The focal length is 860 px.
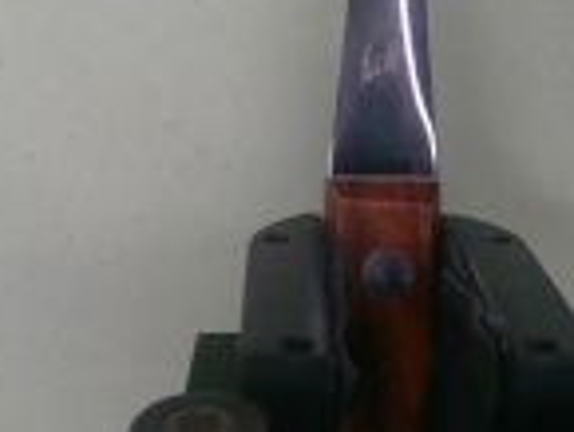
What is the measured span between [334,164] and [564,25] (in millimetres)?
45

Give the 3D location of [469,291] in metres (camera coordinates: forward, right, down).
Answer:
(0.083, 0.018, 0.007)

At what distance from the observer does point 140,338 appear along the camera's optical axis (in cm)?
12.9

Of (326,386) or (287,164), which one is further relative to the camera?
(287,164)

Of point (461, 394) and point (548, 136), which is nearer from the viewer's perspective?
point (461, 394)

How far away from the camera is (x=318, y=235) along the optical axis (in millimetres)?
95

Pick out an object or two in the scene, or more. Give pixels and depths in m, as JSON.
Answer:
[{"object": "wooden-handled fork", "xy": [385, 132], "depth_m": 0.092}]

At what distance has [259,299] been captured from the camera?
0.269 feet

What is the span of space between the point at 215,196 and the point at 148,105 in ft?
0.054

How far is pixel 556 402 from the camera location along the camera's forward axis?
2.86 inches

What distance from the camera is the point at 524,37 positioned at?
0.118 metres

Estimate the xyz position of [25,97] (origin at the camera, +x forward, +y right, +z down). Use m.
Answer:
(0.127, -0.038, -0.017)

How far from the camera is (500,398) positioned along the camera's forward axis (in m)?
0.073

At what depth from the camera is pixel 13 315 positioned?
5.18 inches

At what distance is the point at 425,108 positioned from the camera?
0.301ft

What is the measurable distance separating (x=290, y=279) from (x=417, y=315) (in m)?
0.015

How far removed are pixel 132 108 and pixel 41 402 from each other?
0.155ft
